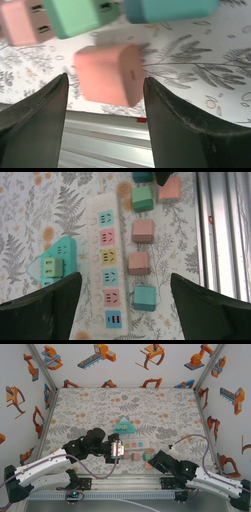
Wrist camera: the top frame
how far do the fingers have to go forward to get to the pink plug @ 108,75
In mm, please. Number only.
7
